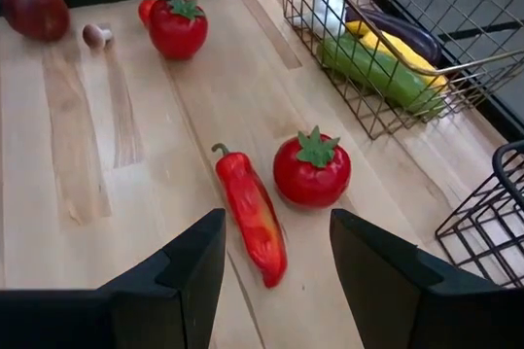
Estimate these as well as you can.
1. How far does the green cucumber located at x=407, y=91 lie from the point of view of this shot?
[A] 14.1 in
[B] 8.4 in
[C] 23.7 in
[A]
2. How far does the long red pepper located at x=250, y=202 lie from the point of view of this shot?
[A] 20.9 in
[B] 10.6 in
[B]
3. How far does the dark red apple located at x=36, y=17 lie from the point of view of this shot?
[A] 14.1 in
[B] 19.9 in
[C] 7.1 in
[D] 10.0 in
[A]
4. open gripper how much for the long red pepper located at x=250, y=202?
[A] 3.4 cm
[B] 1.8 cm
[A]
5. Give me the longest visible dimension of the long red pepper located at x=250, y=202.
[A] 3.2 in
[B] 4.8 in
[B]
